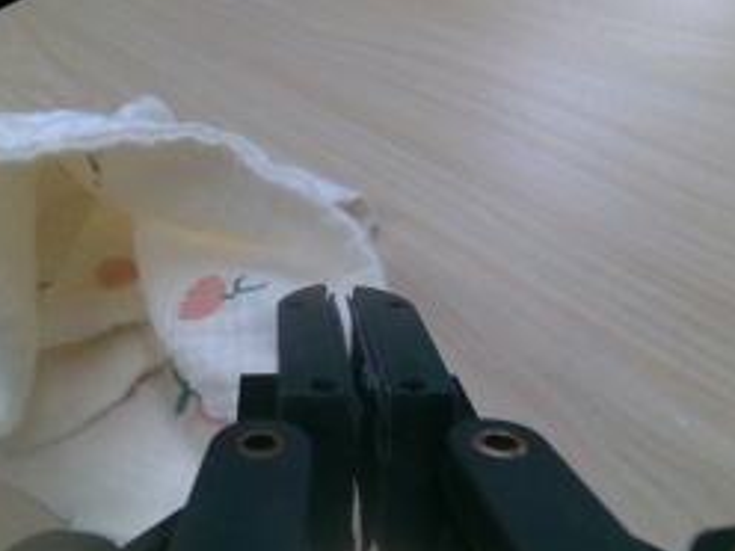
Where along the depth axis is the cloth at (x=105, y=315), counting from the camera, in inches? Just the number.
7
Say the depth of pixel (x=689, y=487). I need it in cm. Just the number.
15
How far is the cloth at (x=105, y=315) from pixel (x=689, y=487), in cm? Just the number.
16
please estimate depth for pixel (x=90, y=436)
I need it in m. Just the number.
0.17
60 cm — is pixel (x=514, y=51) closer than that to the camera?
Yes
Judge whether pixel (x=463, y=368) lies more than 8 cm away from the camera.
Yes
